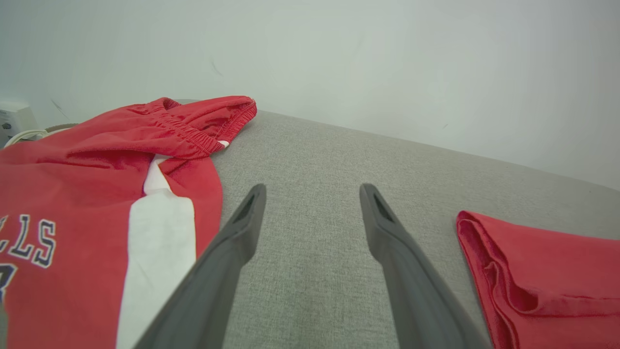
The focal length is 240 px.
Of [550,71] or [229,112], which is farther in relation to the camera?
[550,71]

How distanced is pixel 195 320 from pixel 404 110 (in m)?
0.578

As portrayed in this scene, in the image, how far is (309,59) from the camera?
500 mm

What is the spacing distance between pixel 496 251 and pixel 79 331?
269 millimetres

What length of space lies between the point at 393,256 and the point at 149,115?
26.9cm

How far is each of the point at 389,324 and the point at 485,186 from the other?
9.73 inches

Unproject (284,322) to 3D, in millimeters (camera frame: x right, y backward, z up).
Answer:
(-14, -134, -89)

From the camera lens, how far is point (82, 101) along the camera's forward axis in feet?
1.840

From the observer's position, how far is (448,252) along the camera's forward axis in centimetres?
19.1

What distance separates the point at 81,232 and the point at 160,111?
16.5 cm

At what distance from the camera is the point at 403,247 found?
2.73 inches

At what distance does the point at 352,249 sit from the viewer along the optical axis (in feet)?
0.584

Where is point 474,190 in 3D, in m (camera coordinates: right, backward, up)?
(0.202, -0.282, -0.027)

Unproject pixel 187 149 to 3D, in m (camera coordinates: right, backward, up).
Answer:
(-0.112, -0.217, 0.018)

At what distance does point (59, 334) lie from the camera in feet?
0.323

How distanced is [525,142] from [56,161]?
83.2 centimetres

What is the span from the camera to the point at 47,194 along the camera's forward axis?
0.129m

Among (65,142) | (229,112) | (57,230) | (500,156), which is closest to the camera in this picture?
(57,230)

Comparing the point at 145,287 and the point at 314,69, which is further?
the point at 314,69

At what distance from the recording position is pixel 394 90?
52.4cm

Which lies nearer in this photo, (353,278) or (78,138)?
(353,278)

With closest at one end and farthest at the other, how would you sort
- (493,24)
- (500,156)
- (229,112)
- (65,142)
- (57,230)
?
(57,230)
(65,142)
(229,112)
(493,24)
(500,156)

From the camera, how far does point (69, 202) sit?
0.426 feet
